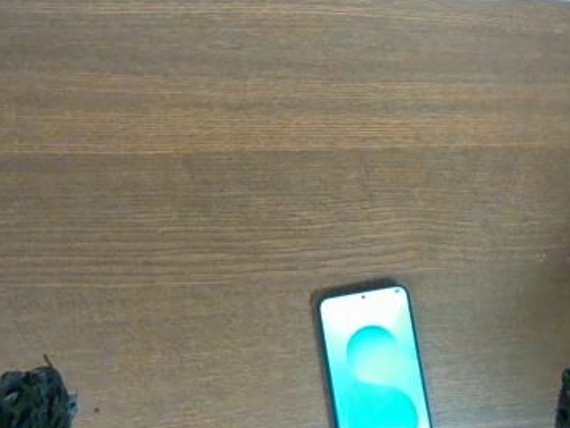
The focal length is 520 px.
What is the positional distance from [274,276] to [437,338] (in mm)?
146

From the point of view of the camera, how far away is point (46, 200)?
40.5 cm

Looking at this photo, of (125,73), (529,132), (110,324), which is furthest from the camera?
(529,132)

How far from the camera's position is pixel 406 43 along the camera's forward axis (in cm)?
46.1

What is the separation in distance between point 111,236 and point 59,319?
7.1 cm

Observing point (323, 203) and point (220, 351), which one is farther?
point (323, 203)

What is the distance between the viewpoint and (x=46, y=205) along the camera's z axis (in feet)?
1.33

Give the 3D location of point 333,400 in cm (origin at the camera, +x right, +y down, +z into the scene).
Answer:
(3.8, 14.6, 40.0)

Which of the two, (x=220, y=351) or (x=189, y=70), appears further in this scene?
(x=189, y=70)

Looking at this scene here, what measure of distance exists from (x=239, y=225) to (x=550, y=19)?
0.36 meters

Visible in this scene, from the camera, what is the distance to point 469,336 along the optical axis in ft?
1.39

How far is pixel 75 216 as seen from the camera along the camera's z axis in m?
0.41

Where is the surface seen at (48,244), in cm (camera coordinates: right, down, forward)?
(-17.8, 2.3, 40.0)

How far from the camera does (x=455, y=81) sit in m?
0.46

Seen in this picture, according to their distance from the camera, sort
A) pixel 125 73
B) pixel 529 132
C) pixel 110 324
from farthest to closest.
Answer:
pixel 529 132 → pixel 125 73 → pixel 110 324

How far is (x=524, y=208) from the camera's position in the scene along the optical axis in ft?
1.47

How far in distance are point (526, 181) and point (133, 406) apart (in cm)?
37.9

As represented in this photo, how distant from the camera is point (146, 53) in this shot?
1.419 feet

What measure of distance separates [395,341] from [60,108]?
1.058 feet

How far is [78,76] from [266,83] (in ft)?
0.49

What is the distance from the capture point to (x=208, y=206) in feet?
1.37

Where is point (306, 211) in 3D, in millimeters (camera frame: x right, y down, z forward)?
(18, -2, 426)

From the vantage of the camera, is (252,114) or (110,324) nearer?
(110,324)
